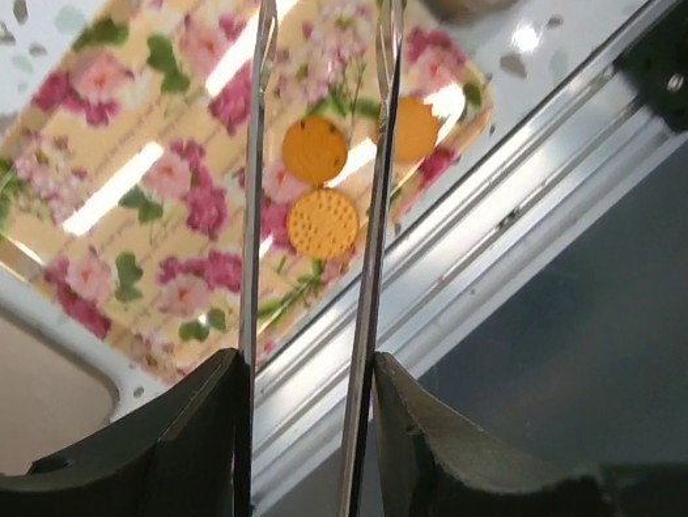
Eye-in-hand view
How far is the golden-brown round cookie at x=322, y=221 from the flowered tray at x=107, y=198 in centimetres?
It's about 14 cm.

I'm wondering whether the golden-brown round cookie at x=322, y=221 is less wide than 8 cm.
yes

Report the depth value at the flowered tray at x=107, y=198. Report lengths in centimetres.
Close to 33 cm.

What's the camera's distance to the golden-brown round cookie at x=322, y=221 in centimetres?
Depth: 33 cm.

